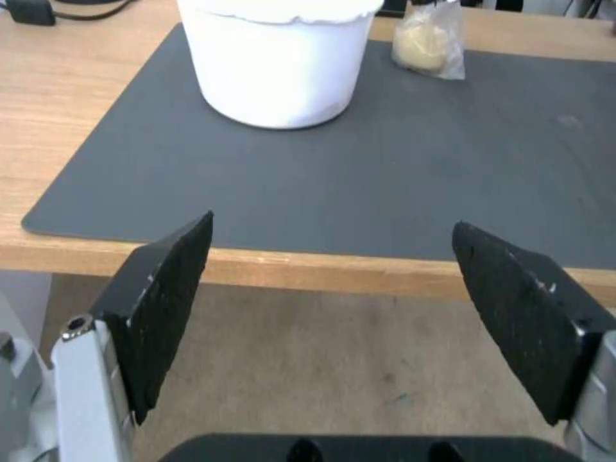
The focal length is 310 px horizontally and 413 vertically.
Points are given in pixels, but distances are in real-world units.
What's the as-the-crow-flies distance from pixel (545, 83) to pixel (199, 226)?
About 558 millimetres
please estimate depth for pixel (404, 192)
About 282 millimetres
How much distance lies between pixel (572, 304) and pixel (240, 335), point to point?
About 1014 millimetres
